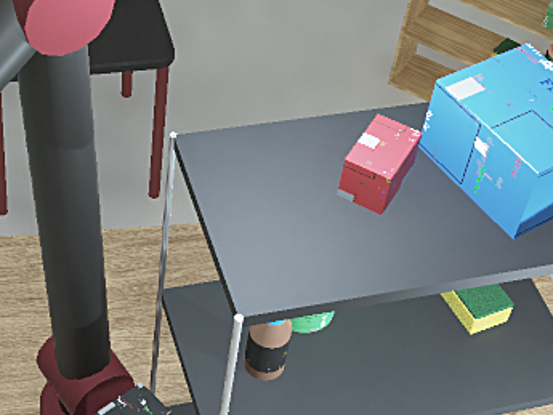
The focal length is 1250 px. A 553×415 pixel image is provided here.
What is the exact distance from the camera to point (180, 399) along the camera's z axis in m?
1.805

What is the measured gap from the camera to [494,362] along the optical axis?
155.7 centimetres

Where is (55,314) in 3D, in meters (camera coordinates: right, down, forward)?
(-0.275, 0.134, 1.550)

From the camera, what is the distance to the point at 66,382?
165.2 centimetres

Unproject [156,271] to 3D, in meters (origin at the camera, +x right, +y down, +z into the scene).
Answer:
(-0.189, 0.101, 1.963)

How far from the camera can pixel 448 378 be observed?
1.532 meters

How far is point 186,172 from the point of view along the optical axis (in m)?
1.341

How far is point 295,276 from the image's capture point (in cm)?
126.0

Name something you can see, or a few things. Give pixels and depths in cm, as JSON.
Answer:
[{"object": "bottle", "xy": [266, 350], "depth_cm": 145.3}]

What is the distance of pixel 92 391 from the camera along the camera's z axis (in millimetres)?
1637

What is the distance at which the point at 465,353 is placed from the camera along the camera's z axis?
5.125ft
